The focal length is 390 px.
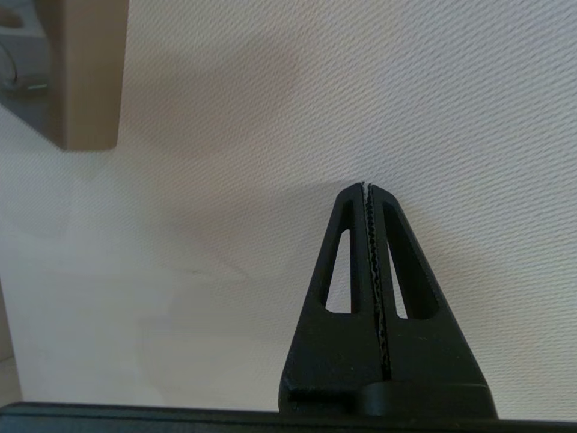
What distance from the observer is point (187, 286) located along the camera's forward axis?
274 mm

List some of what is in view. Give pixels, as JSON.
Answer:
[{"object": "backplate", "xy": [92, 72]}]

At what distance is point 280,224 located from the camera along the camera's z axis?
0.216 m

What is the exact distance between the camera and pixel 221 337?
27.8 cm

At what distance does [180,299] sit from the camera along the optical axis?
0.280 meters

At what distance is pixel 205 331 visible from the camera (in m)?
0.282

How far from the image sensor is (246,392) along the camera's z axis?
280 mm

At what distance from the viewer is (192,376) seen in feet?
1.001
